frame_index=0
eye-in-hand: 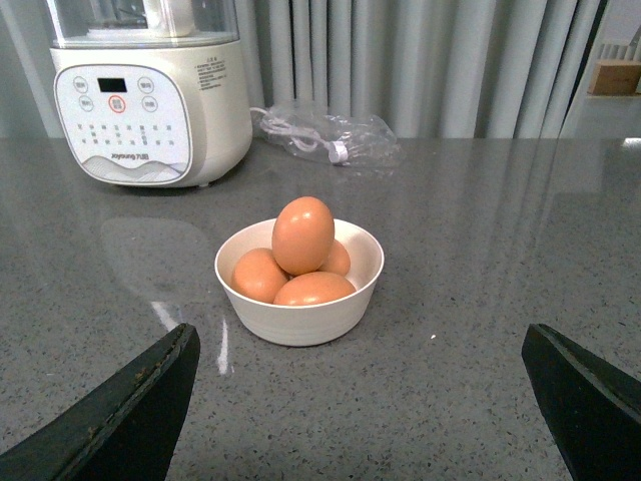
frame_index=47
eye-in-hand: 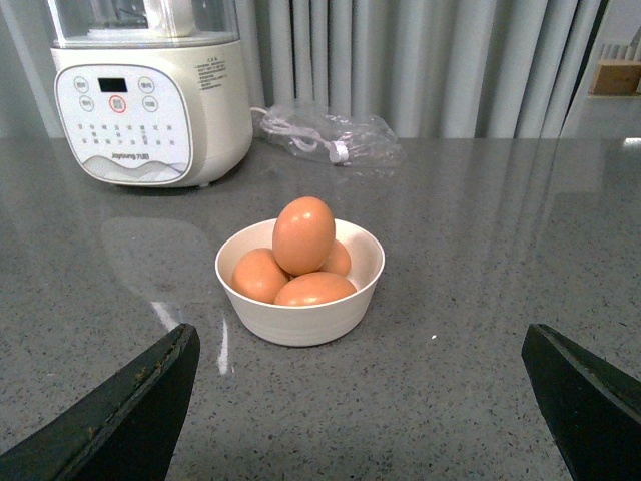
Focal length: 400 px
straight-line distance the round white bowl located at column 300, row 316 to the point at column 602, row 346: 8.0 inches
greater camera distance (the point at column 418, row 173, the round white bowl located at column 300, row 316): the point at column 418, row 173
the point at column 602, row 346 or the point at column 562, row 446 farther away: the point at column 602, row 346
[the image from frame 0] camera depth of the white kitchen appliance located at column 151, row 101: 16.0 inches
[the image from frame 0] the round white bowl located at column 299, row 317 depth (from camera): 9.3 inches
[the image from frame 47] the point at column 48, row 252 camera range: 14.8 inches
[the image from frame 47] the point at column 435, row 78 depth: 26.5 inches
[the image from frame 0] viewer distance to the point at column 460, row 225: 16.3 inches
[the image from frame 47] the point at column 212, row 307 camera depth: 11.9 inches
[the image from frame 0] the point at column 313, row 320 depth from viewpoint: 9.4 inches
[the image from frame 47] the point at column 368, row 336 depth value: 10.8 inches
